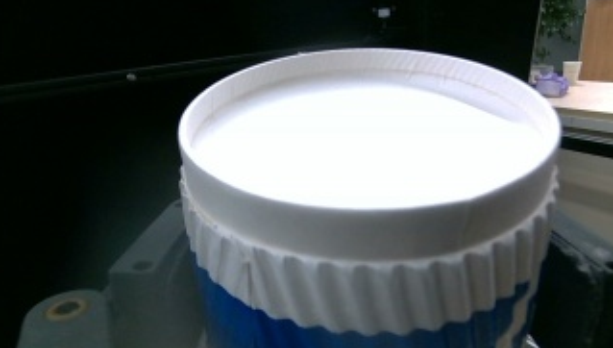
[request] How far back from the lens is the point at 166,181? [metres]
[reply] 1.29 meters
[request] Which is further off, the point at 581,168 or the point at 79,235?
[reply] the point at 581,168
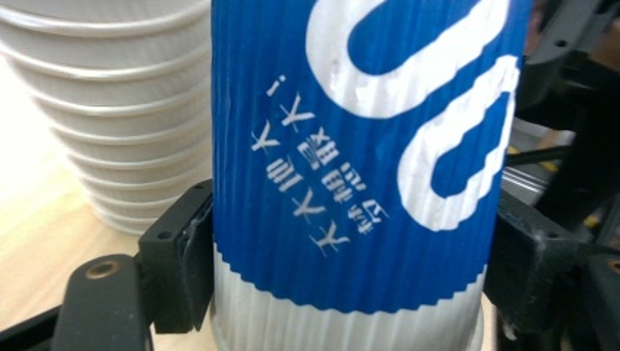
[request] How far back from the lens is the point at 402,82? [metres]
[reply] 0.04 meters
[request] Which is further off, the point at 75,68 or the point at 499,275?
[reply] the point at 75,68
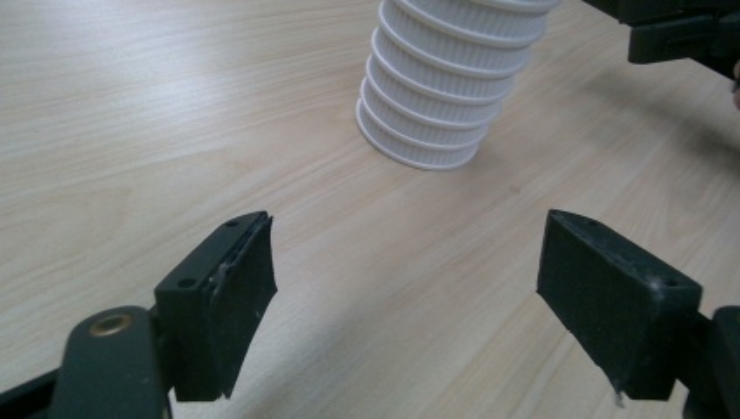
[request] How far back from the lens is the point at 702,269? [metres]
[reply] 0.21 meters
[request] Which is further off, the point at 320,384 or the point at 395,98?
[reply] the point at 395,98
